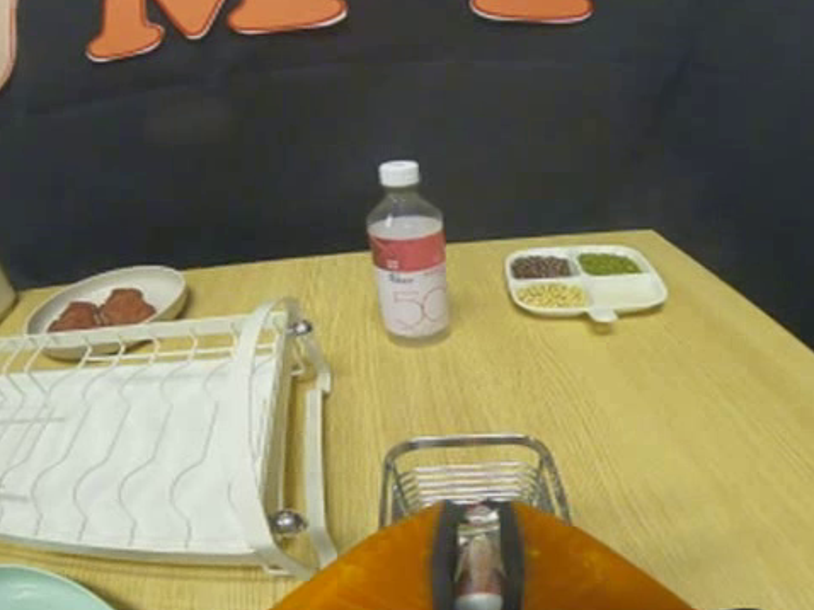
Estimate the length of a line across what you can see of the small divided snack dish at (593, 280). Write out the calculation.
True span ≈ 17.0 cm
Opposite edges: (508, 284), (664, 284)
Span in pixels = 664 − 508 = 156 px
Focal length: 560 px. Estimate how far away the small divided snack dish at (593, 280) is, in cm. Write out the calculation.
Depth = focal length × true span ÷ span in pixels = 560 × 17.0 ÷ 156 = 61.0 cm
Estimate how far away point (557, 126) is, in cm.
67.8
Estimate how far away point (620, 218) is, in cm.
76.5
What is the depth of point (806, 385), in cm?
41.1
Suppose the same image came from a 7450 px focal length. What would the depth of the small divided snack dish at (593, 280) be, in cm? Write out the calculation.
Depth = focal length × true span ÷ span in pixels = 7450 × 17.0 ÷ 156 = 811.9 cm
